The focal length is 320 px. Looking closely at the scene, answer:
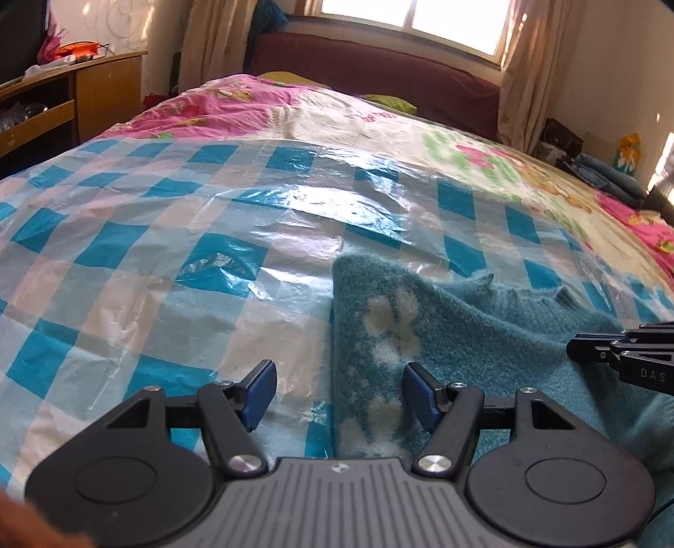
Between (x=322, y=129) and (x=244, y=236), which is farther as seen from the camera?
(x=322, y=129)

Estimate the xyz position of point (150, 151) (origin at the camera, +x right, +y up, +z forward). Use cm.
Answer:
(-27.0, 18.1, 38.8)

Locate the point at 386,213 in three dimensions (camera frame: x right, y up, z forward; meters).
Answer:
(0.052, 0.065, 0.341)

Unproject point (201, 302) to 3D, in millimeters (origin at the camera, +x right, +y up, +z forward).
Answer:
(-88, -18, 197)

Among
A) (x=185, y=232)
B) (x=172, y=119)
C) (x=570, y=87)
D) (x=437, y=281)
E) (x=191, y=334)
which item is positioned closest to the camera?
(x=191, y=334)

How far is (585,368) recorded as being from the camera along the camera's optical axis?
7.63 inches

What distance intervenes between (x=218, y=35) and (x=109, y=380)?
214.0 cm

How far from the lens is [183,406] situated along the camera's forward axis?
0.277 ft

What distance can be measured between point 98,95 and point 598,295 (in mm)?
1434

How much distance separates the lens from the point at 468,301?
0.24m

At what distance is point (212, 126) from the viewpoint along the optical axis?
0.53m

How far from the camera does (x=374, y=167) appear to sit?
40.2cm

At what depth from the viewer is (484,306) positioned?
258 mm

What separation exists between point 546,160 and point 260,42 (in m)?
1.94

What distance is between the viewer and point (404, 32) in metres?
1.64

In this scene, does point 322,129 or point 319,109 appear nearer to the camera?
point 322,129

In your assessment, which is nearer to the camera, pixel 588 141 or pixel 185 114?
pixel 185 114

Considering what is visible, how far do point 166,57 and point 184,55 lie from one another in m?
0.15

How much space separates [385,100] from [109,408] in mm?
1802

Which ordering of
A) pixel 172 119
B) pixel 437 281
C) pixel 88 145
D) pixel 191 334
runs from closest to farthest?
pixel 191 334 → pixel 437 281 → pixel 88 145 → pixel 172 119

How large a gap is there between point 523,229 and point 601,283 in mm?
145

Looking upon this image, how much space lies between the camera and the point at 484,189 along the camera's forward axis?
1.421ft

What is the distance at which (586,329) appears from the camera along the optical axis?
248mm
